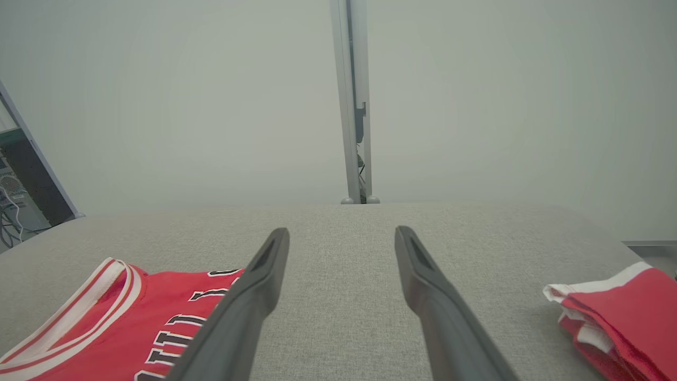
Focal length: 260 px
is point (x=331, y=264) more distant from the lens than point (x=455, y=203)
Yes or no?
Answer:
no
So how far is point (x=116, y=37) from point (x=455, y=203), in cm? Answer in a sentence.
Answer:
That's roughly 88.2cm.
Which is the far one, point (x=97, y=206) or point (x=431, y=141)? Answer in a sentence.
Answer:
Point (x=97, y=206), it's more distant.
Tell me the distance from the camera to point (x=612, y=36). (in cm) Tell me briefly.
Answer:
54.3cm or so.
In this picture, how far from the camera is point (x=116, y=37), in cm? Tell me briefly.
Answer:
About 66.0cm from the camera.
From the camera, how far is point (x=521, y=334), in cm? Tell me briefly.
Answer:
Approximately 21.3cm.
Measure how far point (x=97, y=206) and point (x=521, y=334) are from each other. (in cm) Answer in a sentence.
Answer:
That's roughly 120.3cm.
